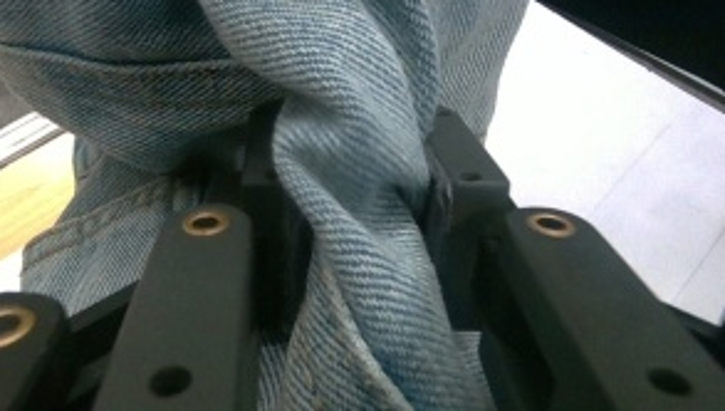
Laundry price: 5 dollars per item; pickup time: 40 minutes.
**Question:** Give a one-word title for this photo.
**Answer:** Grip

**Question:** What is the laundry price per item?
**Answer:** The laundry price is 5 dollars per item.

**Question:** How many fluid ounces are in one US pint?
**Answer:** 16 fluid ounces

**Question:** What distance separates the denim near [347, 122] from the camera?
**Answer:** 3.3 in.

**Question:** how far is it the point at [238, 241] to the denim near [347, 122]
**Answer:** 1.0 in.

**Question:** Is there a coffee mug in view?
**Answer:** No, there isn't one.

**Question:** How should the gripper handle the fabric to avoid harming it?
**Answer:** Hold firmly, lift slowly, avoid yanking.

